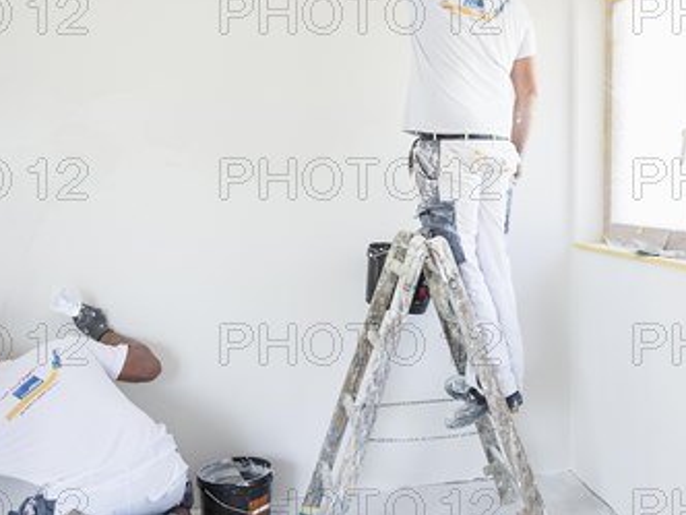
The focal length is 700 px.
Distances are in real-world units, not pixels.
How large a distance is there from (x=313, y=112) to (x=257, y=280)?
0.70 metres

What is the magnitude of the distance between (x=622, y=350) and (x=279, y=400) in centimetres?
136

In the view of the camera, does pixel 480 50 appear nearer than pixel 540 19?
Yes

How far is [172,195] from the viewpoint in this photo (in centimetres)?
279

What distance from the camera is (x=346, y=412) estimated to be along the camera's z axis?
2.56 metres

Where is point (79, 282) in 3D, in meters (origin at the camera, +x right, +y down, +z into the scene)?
(-0.99, 0.09, 2.78)

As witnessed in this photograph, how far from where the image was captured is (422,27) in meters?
2.28

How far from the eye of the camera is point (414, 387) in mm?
2902

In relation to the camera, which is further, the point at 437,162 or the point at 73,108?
the point at 73,108

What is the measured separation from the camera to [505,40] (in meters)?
2.32

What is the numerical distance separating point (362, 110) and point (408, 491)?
1.58 metres

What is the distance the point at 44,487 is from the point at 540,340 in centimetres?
194

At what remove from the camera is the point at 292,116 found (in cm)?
279

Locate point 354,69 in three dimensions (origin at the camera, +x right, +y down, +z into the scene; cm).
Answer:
(5, -76, 279)

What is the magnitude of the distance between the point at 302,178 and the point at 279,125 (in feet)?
0.75

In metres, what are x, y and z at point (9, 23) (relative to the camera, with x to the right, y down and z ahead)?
(-1.22, -0.86, 2.70)

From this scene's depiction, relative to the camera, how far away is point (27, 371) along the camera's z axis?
2.41m

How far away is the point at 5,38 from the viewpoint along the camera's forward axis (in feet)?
8.87

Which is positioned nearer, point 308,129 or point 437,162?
point 437,162

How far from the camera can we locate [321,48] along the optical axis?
109 inches

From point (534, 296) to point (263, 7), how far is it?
1634 mm
